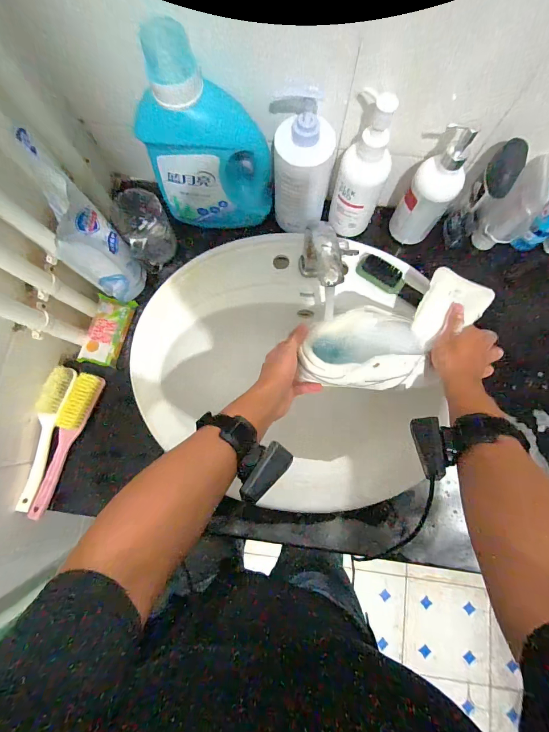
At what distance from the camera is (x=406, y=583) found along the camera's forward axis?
3.852 ft

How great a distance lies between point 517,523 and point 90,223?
58.5 centimetres

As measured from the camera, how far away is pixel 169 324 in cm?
54.9

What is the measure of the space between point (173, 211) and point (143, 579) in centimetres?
52.2

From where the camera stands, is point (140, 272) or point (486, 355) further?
point (140, 272)

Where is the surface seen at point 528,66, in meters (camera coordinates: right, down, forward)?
(0.317, -0.374, 0.412)

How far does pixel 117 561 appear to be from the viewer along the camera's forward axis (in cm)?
25.2

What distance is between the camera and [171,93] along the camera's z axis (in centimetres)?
37.8

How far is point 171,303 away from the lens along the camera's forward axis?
0.548m

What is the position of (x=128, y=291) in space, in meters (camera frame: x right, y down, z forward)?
(-0.237, -0.121, 0.534)

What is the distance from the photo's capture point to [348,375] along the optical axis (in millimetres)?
452

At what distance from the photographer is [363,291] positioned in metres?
0.566

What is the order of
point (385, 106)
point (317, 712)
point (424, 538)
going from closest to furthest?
1. point (317, 712)
2. point (385, 106)
3. point (424, 538)

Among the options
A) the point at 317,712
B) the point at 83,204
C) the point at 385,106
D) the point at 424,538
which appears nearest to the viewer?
the point at 317,712

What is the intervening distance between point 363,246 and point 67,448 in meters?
0.576

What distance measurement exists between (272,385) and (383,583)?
115.3 centimetres

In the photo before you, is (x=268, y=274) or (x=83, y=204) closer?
(x=83, y=204)

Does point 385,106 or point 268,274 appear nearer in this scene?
point 385,106

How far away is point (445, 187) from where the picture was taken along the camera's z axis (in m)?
0.459

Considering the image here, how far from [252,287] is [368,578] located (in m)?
1.173

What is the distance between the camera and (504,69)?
1.390 feet

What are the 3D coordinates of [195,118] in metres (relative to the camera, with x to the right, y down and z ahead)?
(-0.102, -0.322, 0.428)

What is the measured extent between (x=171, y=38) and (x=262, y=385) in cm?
38.5
